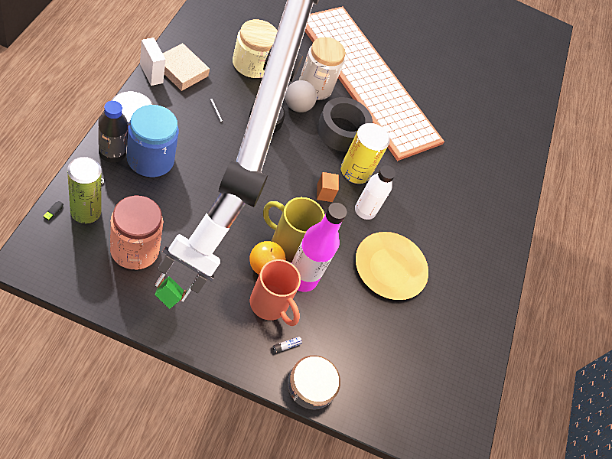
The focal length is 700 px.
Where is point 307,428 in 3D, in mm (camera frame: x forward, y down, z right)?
(2016, 575, 3)

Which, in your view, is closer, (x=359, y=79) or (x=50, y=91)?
(x=359, y=79)

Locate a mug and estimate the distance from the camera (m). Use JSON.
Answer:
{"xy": [278, 283], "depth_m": 1.248}

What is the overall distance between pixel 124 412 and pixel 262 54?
106.2 cm

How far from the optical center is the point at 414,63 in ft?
5.464

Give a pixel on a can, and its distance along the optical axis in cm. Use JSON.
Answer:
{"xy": [85, 190], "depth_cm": 114.4}

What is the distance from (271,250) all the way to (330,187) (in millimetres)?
204

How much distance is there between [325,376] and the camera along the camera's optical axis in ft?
3.810

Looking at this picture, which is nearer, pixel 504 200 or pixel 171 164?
pixel 171 164

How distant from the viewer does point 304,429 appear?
2013 millimetres

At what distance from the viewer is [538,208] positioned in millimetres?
2682

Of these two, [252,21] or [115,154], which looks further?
[252,21]

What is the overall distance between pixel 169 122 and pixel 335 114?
1.310ft

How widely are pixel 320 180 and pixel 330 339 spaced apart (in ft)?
1.060

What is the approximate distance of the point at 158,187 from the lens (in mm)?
1313

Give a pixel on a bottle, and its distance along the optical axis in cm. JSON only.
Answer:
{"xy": [112, 133], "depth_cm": 124.3}

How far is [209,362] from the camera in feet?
3.810

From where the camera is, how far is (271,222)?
1.295 m

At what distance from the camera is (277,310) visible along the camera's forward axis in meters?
1.194

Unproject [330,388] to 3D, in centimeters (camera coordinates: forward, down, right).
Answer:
(115.3, 26.2, 4.1)
